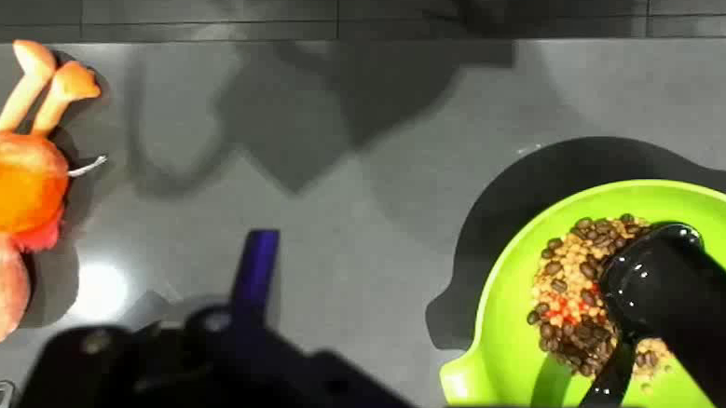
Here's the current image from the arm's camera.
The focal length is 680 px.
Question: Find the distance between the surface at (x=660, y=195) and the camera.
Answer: 0.41 meters

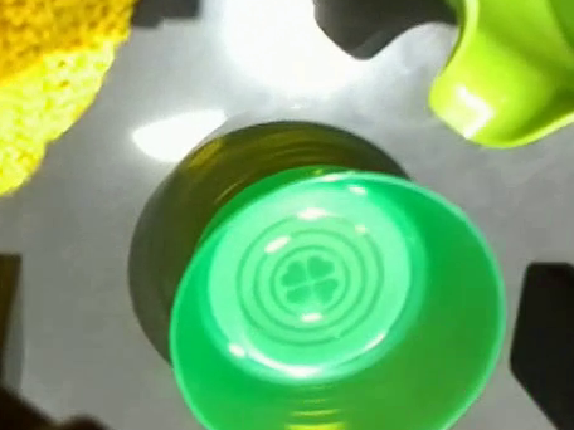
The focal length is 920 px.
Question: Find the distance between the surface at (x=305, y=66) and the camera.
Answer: 0.35 meters

